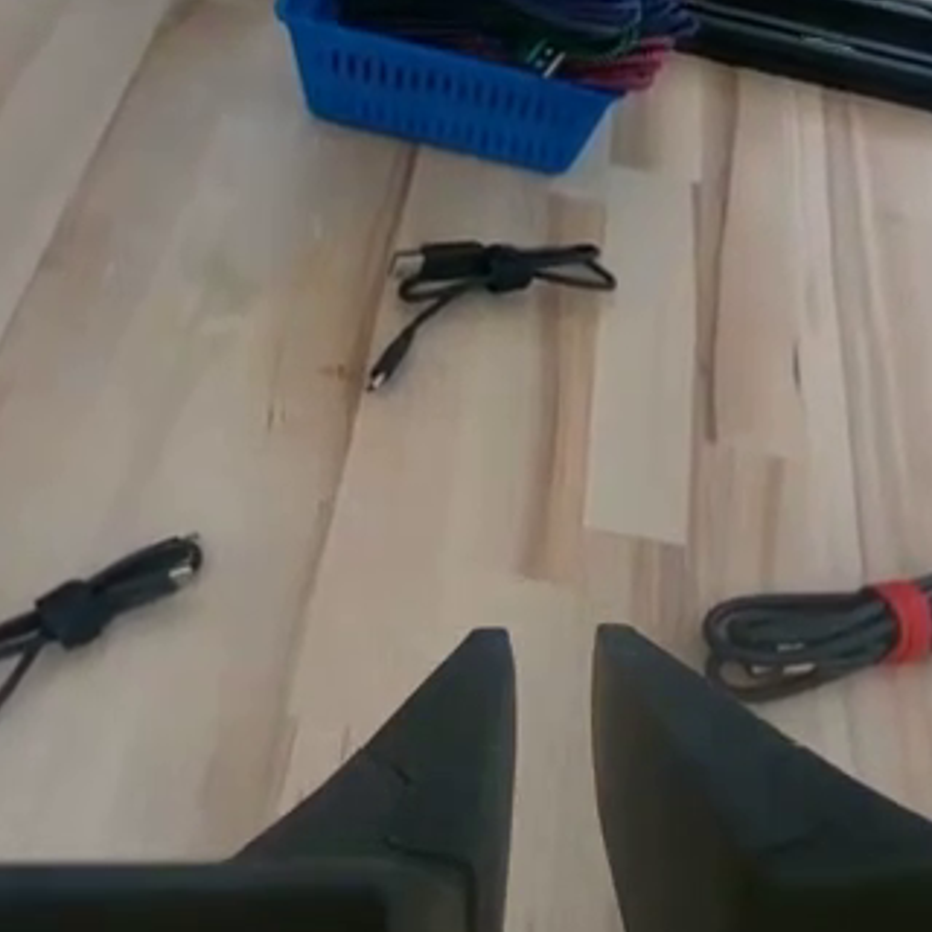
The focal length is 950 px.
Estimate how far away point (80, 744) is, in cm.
29.4
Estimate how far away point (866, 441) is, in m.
0.405
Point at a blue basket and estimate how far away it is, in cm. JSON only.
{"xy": [429, 94], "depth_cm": 41.7}
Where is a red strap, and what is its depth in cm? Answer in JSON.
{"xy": [901, 595], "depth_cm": 33.9}
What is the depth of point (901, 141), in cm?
51.3
